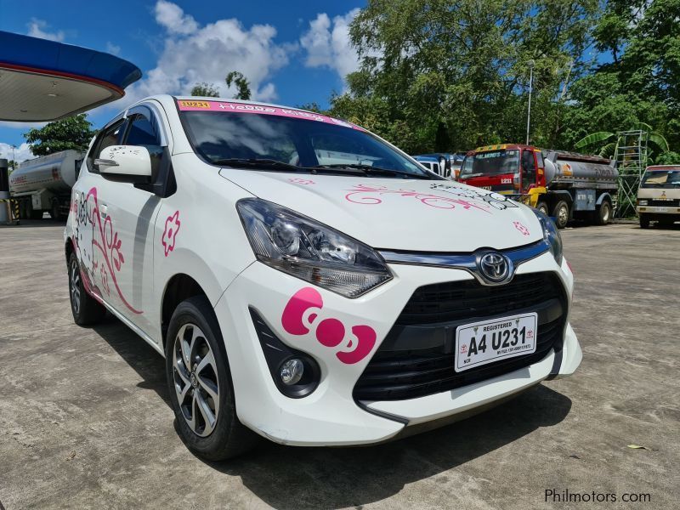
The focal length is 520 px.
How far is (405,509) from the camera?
5.92ft

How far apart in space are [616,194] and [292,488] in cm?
2194

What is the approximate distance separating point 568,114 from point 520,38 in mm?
5332

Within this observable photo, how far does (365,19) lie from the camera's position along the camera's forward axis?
2967 cm

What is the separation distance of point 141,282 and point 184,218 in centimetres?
63

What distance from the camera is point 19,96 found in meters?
21.6

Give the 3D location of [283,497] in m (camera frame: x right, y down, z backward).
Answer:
(-0.21, 0.89, -1.88)

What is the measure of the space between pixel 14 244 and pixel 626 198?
22.2m

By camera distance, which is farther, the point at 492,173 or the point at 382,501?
the point at 492,173

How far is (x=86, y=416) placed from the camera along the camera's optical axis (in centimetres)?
259

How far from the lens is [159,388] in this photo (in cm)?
292

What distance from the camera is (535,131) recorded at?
27.9 m

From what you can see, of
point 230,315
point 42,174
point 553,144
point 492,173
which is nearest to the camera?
point 230,315

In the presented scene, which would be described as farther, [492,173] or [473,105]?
[473,105]

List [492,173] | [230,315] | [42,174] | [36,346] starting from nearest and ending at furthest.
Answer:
[230,315], [36,346], [492,173], [42,174]

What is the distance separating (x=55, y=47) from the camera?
17859 millimetres

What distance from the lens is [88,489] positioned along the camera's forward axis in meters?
1.96

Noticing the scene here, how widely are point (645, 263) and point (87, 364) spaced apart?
8043mm

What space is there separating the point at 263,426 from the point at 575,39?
3237 centimetres

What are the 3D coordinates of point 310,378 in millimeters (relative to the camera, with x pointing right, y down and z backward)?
(-102, 431, -1794)

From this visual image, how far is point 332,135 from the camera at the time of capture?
10.5 feet

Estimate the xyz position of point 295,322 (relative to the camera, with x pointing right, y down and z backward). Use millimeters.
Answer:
(-149, 226, -1726)
